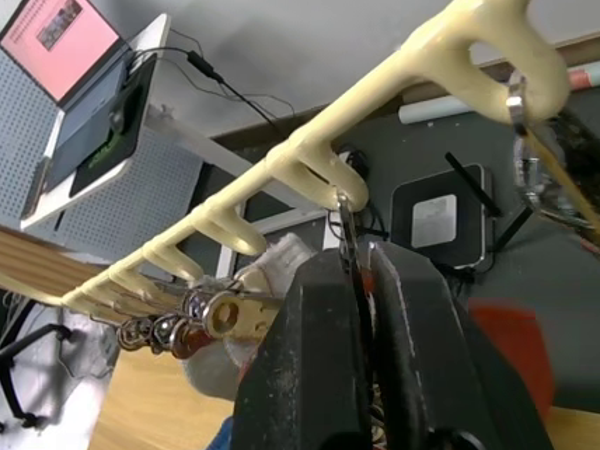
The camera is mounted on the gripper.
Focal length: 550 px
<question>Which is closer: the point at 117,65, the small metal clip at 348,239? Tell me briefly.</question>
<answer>Going with the small metal clip at 348,239.</answer>
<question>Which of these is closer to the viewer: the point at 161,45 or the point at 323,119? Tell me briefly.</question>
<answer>The point at 323,119 is the nearer one.</answer>
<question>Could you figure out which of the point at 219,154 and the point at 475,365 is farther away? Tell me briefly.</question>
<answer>The point at 219,154 sits farther back.</answer>
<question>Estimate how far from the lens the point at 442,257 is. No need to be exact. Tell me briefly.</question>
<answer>The depth is 113 centimetres.</answer>
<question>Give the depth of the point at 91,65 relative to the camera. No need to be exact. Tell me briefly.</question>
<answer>The depth is 126 centimetres.</answer>
